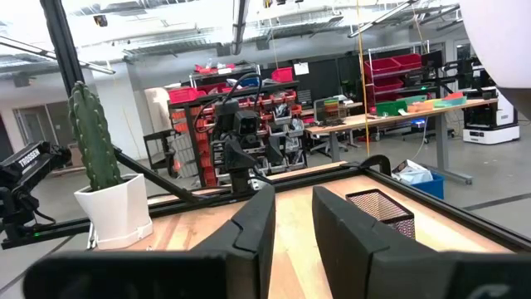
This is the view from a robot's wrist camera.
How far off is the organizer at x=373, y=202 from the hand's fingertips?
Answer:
33.8cm.
